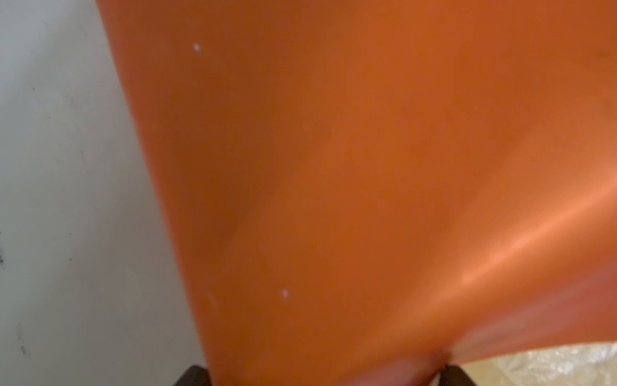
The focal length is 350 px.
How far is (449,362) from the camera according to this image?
10.1 cm

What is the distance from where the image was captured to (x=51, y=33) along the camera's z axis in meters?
0.188

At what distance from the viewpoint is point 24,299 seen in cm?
17.6

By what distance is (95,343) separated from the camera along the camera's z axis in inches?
6.42

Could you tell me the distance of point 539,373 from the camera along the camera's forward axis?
0.117 meters

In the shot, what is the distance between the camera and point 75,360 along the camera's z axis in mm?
165

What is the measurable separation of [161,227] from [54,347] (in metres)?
0.072

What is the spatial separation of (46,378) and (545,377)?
206 millimetres

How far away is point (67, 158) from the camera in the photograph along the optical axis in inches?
6.99

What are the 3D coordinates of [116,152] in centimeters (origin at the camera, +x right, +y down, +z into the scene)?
(-9.0, -1.8, 17.0)

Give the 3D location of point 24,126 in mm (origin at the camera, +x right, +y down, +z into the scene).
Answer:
(-144, -32, 187)

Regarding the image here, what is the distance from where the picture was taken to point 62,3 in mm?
189

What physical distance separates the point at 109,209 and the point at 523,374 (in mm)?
180

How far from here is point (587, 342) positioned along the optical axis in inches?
4.37

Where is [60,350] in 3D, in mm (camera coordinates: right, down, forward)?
(-112, 67, 168)
